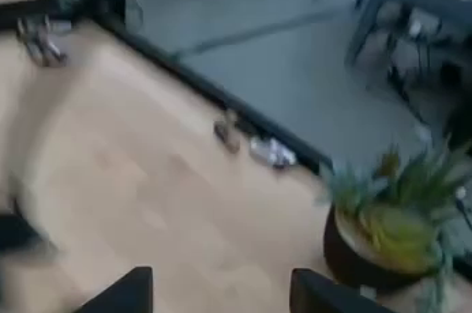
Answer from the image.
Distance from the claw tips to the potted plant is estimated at 0.278 m.
